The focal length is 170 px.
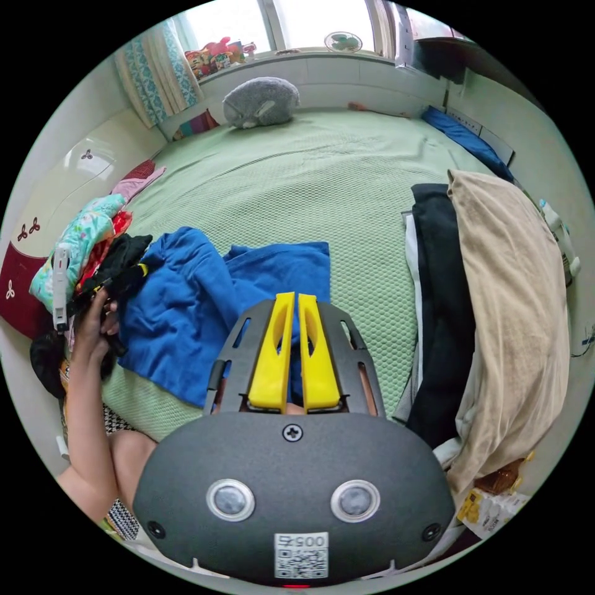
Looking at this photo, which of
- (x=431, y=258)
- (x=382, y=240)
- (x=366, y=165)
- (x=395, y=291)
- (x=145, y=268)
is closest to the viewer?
(x=431, y=258)

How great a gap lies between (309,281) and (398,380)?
157 mm

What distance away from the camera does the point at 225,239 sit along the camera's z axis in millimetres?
269

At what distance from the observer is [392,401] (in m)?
0.153

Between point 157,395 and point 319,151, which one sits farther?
point 319,151

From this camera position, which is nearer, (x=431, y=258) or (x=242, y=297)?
(x=431, y=258)

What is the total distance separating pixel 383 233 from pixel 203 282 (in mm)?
262

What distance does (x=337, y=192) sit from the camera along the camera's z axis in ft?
0.897

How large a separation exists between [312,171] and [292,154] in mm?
152

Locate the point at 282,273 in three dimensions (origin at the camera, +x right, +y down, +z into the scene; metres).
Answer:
(-0.022, -0.036, 0.224)

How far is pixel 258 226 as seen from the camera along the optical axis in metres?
0.268

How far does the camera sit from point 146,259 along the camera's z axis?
25.5cm

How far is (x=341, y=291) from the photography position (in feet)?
0.673

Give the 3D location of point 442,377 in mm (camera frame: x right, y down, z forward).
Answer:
(121, 65, 107)

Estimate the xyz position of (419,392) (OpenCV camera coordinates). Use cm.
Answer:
(10.6, 8.0, 11.7)

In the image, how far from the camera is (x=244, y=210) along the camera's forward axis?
0.285 meters

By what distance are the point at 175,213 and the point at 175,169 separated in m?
0.436

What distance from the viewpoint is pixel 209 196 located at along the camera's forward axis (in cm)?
33.0

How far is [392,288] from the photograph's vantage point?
7.63 inches

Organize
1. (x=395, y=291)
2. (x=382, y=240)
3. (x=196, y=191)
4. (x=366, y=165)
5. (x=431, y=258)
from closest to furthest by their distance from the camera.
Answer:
(x=431, y=258), (x=395, y=291), (x=382, y=240), (x=366, y=165), (x=196, y=191)

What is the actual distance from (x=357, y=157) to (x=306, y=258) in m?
0.332

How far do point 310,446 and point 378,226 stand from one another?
0.272m
